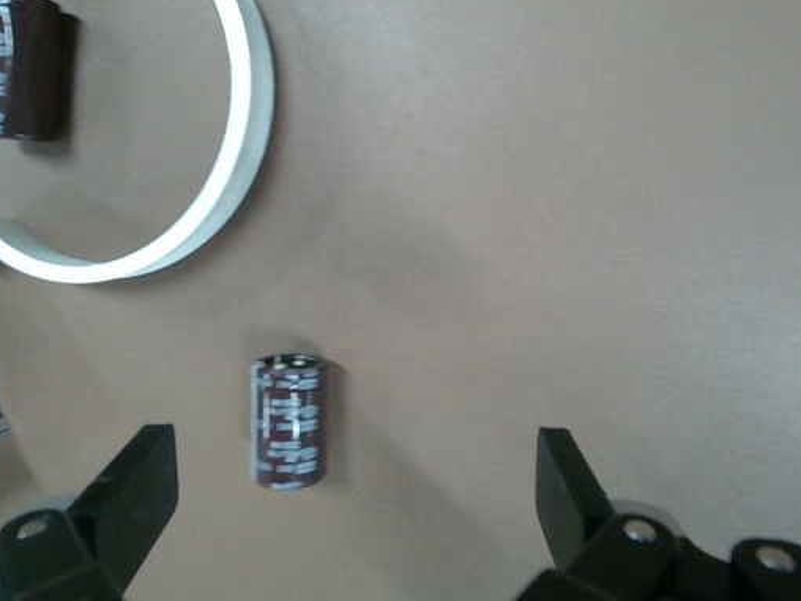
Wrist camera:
Centering the tool tip on the capacitor calls for a sideways translation of 3 cm left.
Depth-wise, along the approach, the capacitor lies in front of the fingers by 7 cm.
